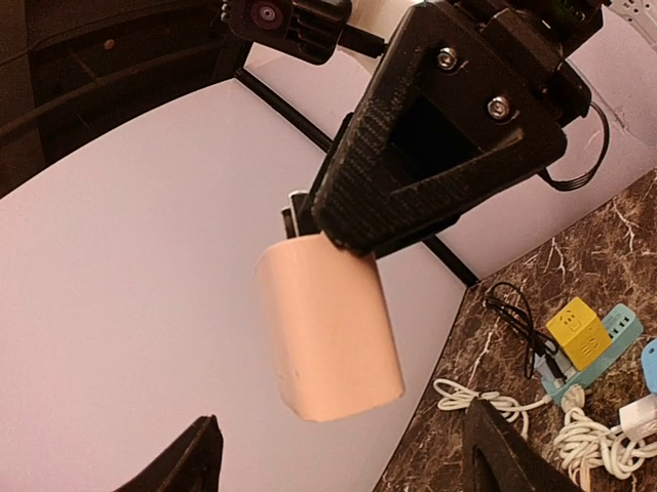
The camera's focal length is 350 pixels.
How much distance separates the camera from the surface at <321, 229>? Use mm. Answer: 77 mm.
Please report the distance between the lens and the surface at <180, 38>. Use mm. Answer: 2652 mm.
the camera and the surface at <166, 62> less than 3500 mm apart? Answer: Yes.
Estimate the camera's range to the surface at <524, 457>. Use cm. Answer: 6.2 cm.
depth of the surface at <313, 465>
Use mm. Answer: 561 mm.
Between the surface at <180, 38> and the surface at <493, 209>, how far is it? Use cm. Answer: 309.4 cm.
